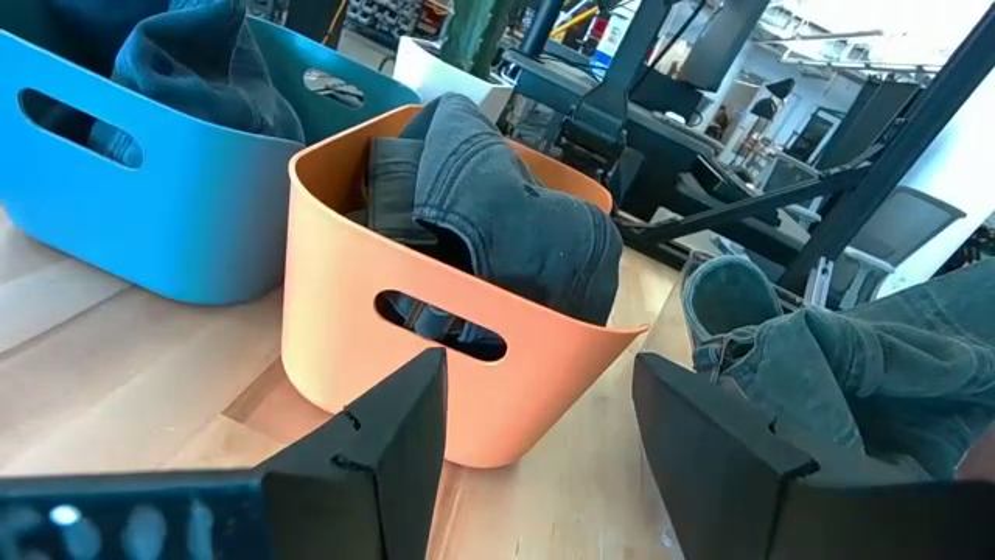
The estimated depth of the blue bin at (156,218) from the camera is 0.245 m.
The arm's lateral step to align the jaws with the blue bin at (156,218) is 0.181 m to the left.
